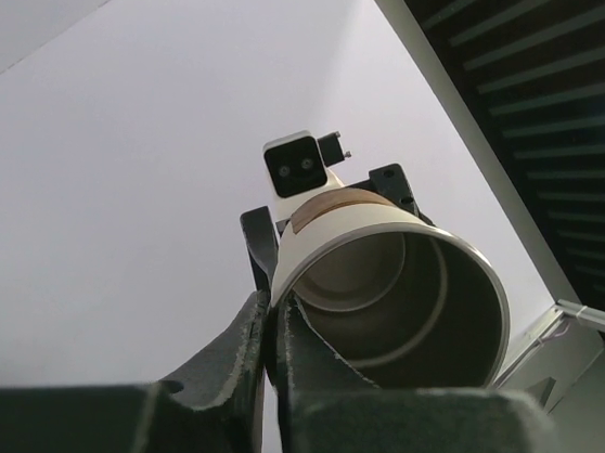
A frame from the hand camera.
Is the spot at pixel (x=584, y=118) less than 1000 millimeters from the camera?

No

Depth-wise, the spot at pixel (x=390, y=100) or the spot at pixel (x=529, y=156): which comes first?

The spot at pixel (x=390, y=100)

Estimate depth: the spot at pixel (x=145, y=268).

724 millimeters

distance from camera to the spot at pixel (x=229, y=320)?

772 millimeters

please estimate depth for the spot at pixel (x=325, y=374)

79 millimeters

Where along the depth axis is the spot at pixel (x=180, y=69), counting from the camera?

707 millimeters

